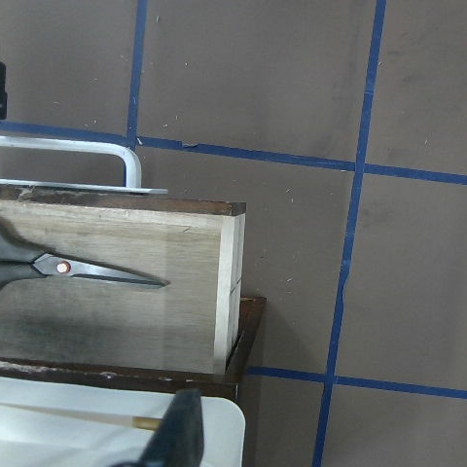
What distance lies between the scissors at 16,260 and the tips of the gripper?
309 millimeters
